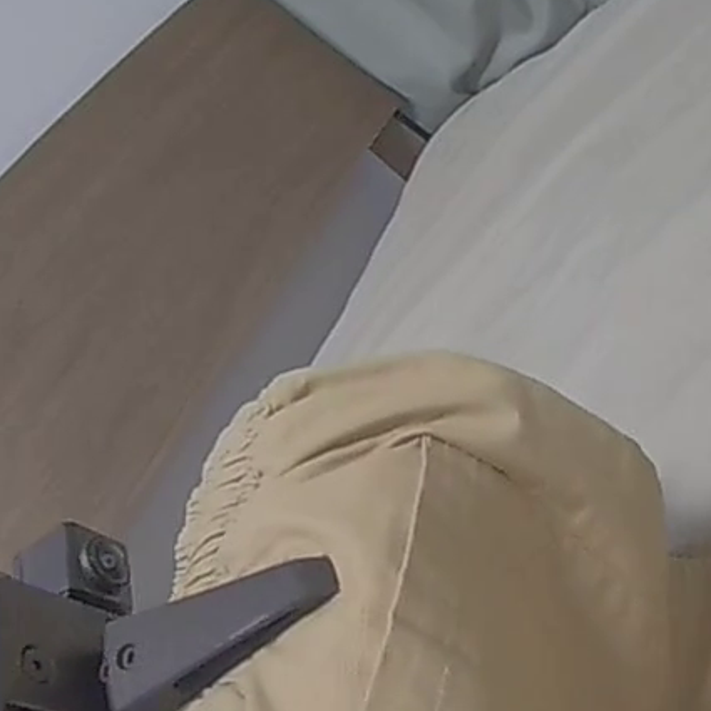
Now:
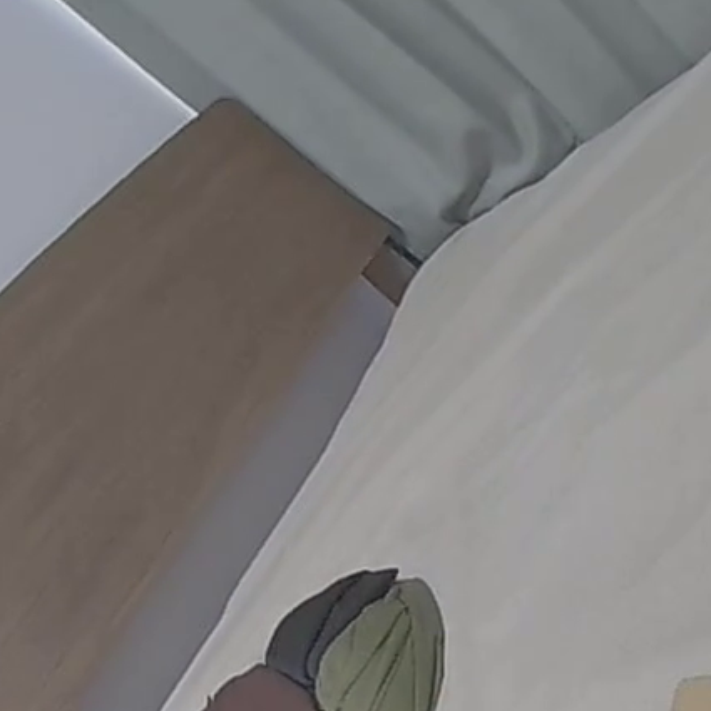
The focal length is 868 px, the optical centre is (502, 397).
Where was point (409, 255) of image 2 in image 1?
[417, 127]
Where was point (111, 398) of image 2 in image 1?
[122, 274]
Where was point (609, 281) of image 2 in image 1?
[626, 133]
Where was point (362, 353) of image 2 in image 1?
[373, 226]
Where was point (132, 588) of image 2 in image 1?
[149, 461]
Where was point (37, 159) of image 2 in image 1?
[39, 40]
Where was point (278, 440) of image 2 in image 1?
[291, 313]
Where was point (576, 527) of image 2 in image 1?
[596, 364]
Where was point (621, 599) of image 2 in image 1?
[644, 427]
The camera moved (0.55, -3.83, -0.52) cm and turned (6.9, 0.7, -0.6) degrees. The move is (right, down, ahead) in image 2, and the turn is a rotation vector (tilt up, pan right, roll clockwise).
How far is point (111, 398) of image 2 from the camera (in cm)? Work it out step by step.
Same point in image 1: (122, 274)
Lens distortion: too large to triangulate
Depth ≈ 111.4 cm
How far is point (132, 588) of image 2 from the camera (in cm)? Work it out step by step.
Same point in image 1: (149, 461)
Lens distortion: too large to triangulate
Depth ≈ 102.7 cm
